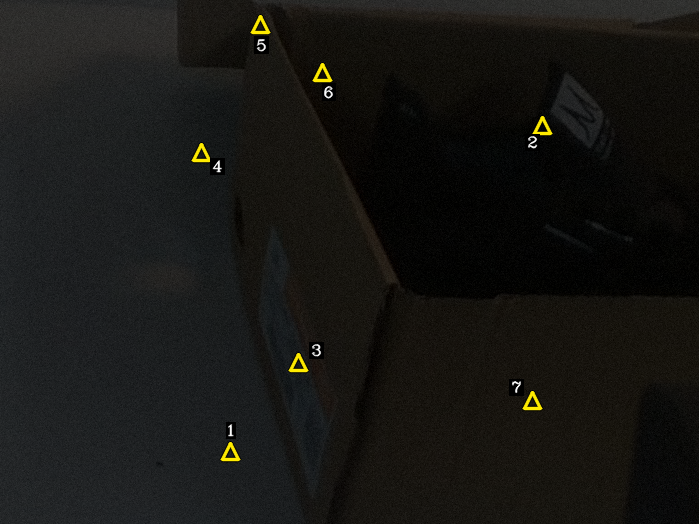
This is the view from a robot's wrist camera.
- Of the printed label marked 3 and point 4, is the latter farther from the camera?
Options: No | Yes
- Yes
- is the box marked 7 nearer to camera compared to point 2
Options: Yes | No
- Yes
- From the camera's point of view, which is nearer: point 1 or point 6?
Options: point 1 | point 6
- point 1
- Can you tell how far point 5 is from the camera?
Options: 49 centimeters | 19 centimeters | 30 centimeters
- 49 centimeters
